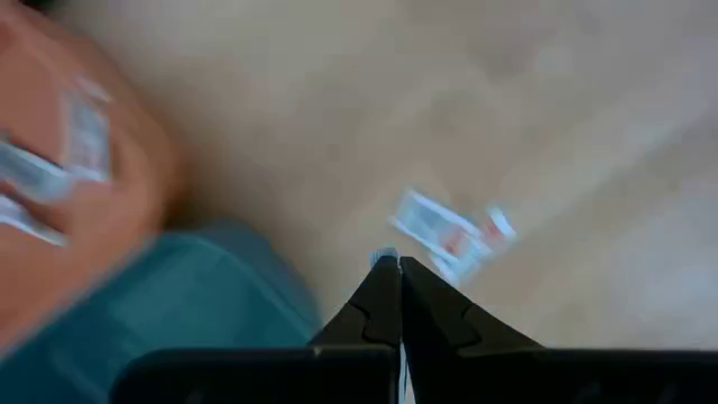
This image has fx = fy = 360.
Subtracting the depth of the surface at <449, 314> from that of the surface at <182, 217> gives seventeen centimetres.
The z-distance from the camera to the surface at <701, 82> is twenty-five centimetres.
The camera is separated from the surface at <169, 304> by twenty-six centimetres.
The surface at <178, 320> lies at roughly twenty-six centimetres from the camera.
